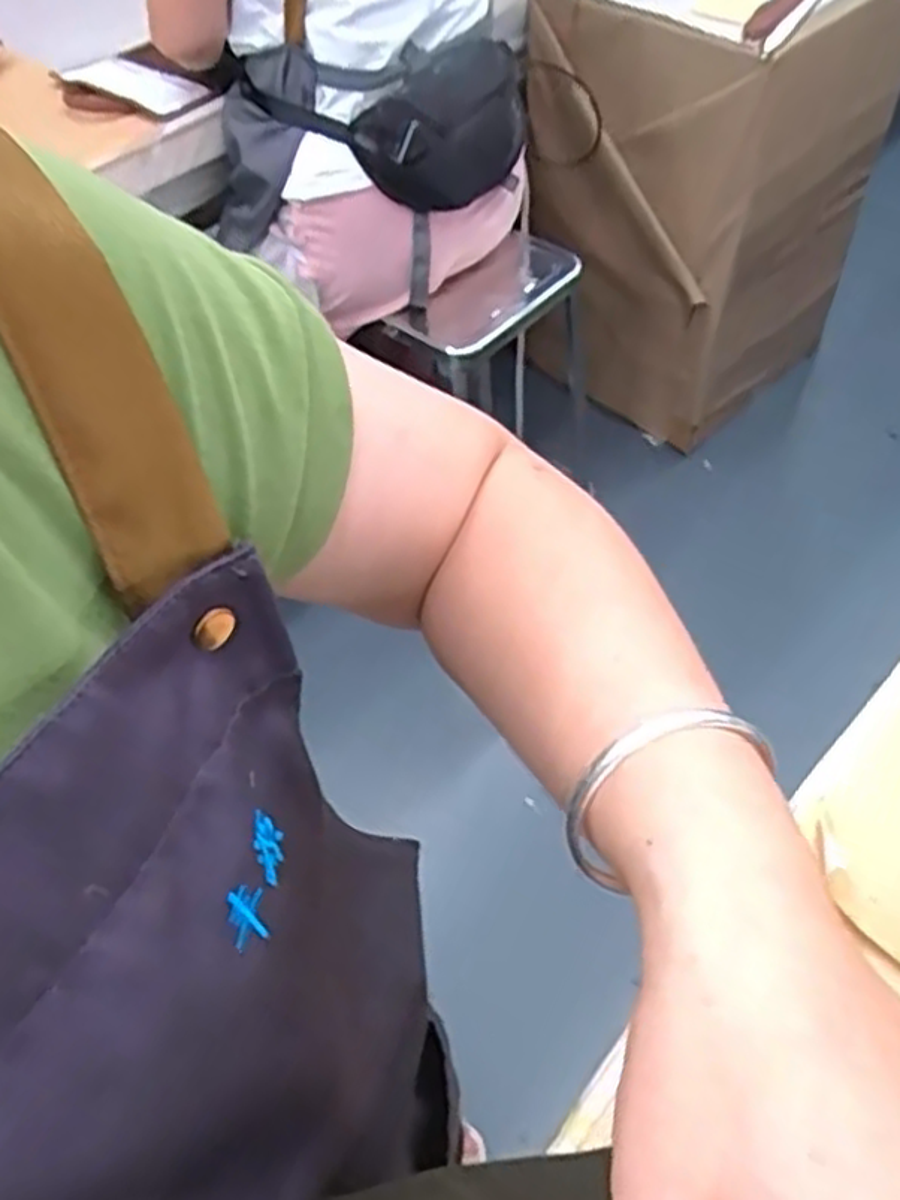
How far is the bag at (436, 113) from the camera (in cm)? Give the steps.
Edges: (360, 166), (516, 62)
Real size ≈ 22.6 cm
Apparent size = √((516 − 360)² + (166 − 62)²) = 187 px
Focal length ≈ 950 px
Distance = focal length × real size ÷ apparent size = 950 × 22.6 ÷ 187 = 114.8 cm
